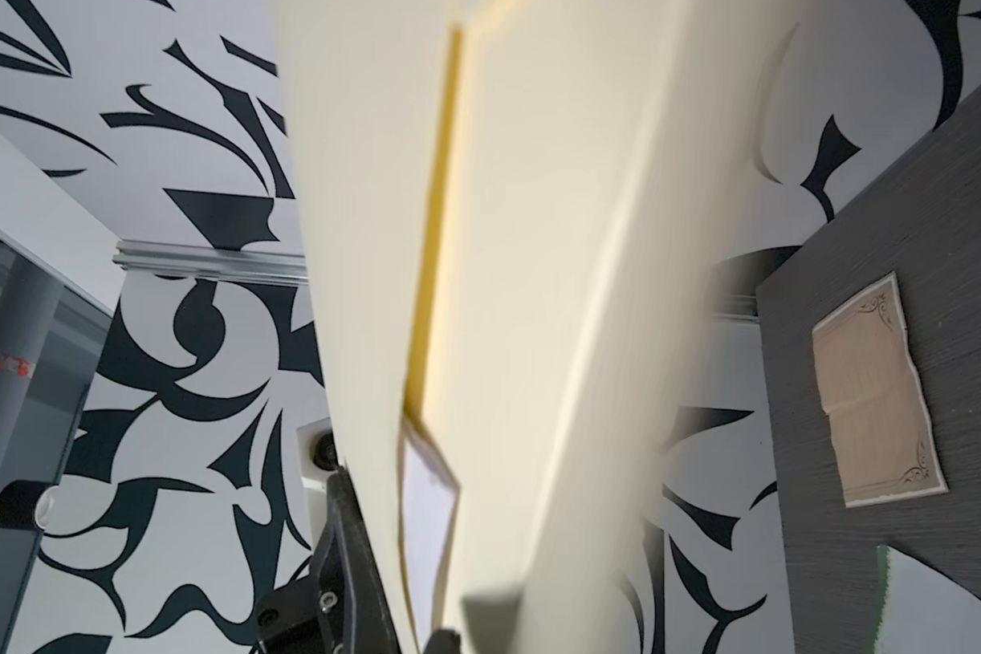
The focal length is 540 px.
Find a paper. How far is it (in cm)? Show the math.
Pixel: (865, 371)
Edges: (848, 301), (897, 499)
Size in the image = sqrt((897 - 848)^2 + (499 - 301)^2) = 204 px
Physical size: about 19.2 cm
Depth = focal length * physical size / size in the image = 540 * 19.2 / 204 = 50.8 cm
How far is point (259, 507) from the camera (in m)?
0.713
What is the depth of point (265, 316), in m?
0.803
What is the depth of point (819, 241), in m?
0.634
